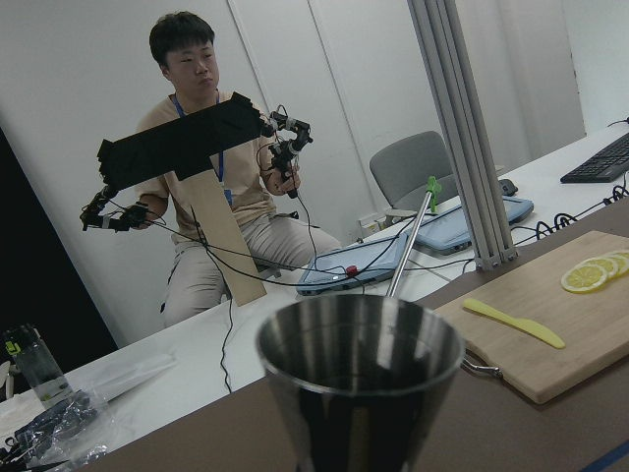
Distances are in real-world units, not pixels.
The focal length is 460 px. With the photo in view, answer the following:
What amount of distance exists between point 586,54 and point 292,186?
5.747ft

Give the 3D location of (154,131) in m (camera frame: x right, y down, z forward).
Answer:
(-0.409, -0.273, 1.166)

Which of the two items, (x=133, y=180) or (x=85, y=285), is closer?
(x=133, y=180)

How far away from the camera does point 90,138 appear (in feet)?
7.510

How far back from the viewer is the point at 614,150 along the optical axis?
1.385 metres

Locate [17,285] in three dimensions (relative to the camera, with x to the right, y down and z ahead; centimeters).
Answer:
(-143.3, 22.7, 219.2)

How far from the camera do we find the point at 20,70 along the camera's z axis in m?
2.142

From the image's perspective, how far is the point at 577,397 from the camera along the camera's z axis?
47.7 centimetres

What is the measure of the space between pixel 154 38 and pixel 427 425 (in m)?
1.542

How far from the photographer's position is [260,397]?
0.676 metres

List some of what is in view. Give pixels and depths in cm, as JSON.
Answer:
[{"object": "grey chair", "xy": [419, 163], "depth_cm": 222.9}]

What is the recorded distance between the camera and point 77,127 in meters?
2.262

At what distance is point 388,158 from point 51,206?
168.4cm

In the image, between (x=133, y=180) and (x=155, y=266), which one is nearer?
(x=133, y=180)

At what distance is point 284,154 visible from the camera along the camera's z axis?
134.5cm

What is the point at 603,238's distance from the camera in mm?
724

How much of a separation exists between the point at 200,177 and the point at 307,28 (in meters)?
1.658
